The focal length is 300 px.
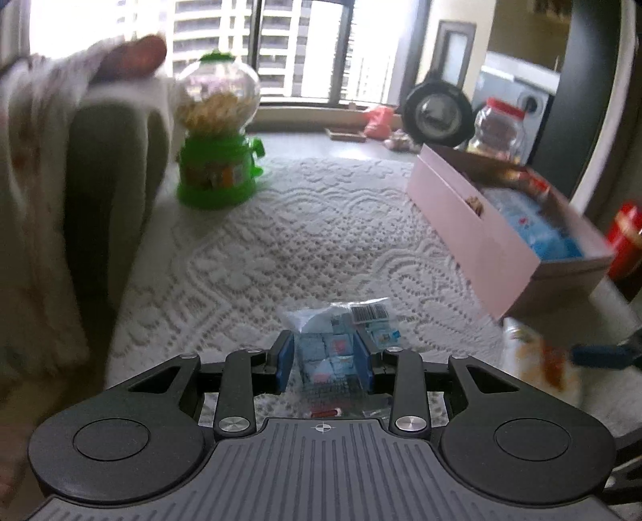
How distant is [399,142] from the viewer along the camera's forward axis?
6.946 ft

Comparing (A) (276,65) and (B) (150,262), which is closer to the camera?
(B) (150,262)

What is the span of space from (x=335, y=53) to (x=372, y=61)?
1.200ft

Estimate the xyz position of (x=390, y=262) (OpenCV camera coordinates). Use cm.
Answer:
(5.9, -0.2, 25.1)

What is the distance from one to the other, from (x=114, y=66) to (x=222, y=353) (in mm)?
369

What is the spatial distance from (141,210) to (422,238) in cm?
26.7

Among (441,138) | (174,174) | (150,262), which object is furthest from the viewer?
(441,138)

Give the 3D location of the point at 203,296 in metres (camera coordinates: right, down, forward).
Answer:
(-0.080, 0.022, 0.194)

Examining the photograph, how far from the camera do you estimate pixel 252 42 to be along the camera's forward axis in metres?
1.718

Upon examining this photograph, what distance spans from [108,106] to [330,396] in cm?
29.7

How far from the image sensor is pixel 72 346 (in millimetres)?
186

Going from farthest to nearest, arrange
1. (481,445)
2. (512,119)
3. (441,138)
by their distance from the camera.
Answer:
(441,138) → (512,119) → (481,445)

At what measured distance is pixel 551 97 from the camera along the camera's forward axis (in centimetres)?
105.9

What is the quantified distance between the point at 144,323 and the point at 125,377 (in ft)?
0.134

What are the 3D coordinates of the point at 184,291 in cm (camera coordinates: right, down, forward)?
(-9.5, 1.9, 19.4)

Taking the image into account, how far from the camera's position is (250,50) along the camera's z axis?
1.773 meters

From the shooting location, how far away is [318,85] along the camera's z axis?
2166 millimetres

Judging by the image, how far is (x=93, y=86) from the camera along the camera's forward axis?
217 mm

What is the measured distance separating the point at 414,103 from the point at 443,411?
1.961 metres

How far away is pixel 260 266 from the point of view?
224mm

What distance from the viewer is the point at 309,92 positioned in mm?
2198

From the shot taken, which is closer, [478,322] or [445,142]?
[478,322]

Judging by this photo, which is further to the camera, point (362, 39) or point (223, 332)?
point (362, 39)
